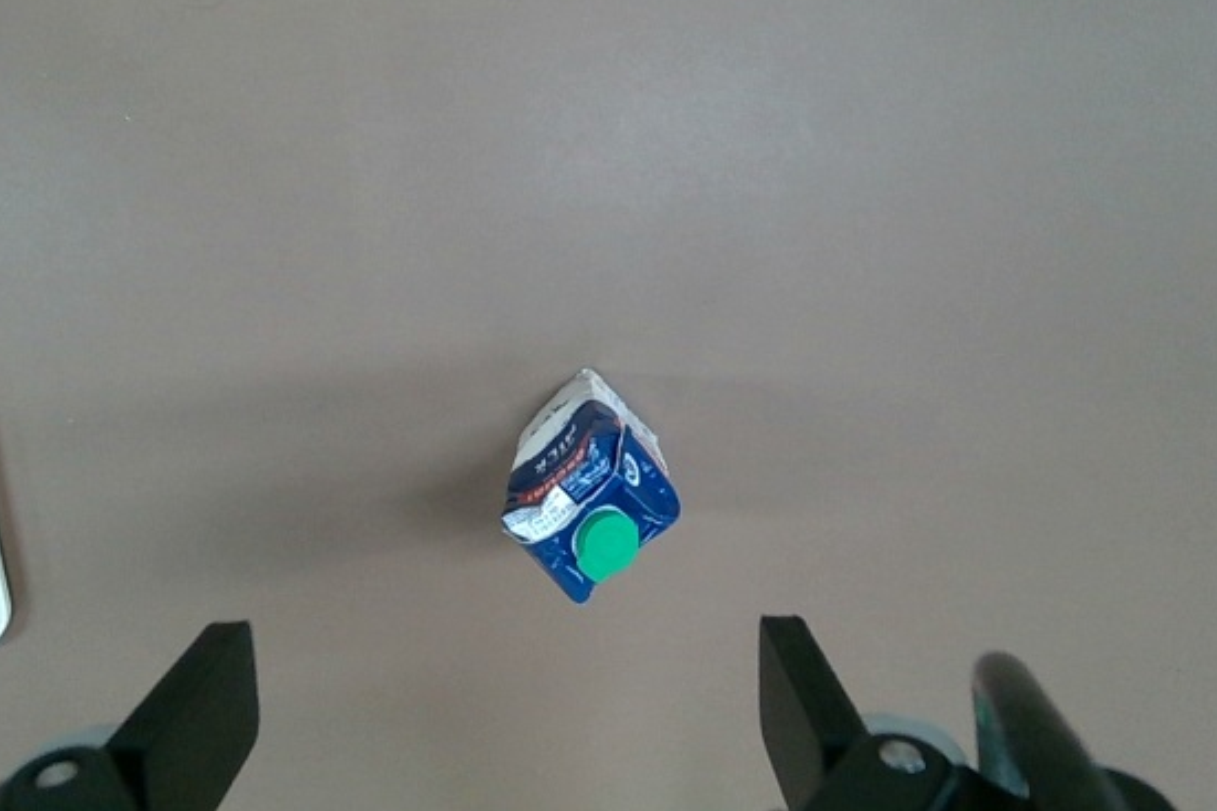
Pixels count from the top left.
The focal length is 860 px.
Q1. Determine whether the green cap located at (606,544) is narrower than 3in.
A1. Yep

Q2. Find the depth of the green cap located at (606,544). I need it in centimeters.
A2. Close to 42.9cm.

